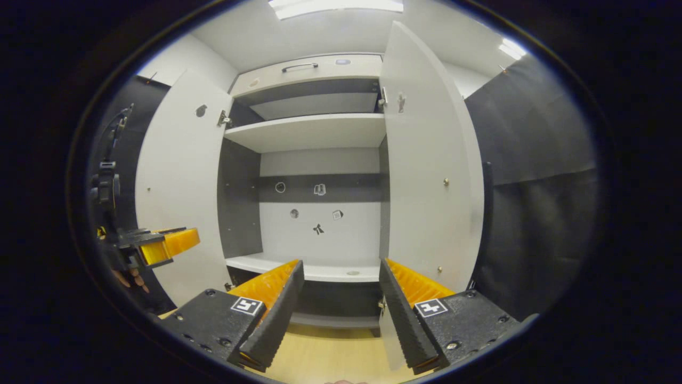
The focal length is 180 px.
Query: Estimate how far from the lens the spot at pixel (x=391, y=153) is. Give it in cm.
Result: 34.7 cm
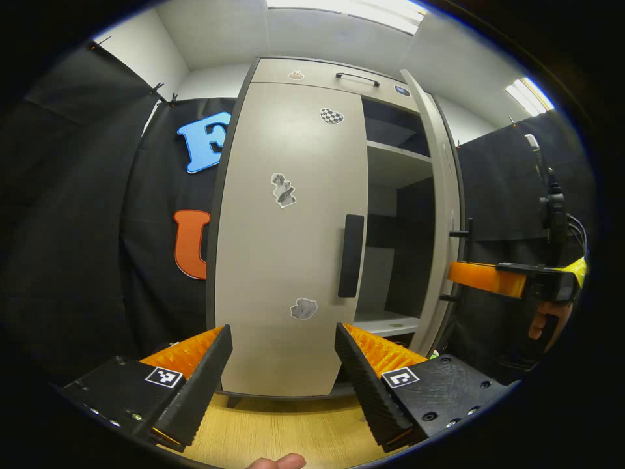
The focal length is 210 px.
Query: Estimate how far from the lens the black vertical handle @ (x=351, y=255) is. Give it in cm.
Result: 30.5 cm
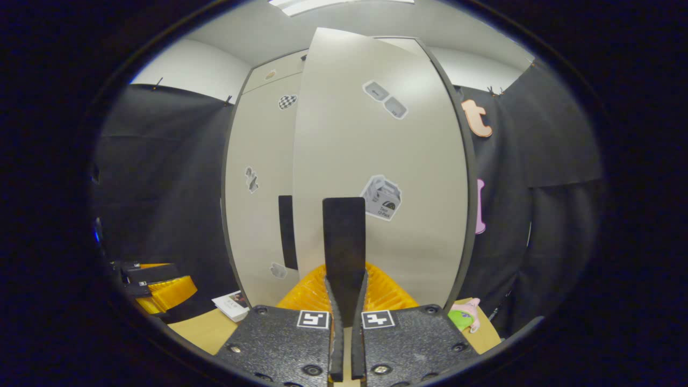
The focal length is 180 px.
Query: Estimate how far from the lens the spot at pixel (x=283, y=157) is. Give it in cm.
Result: 30.9 cm
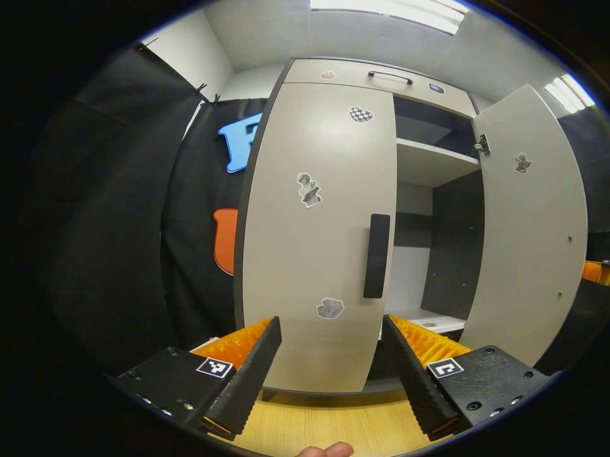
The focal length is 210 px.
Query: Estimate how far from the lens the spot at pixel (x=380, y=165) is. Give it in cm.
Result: 30.6 cm
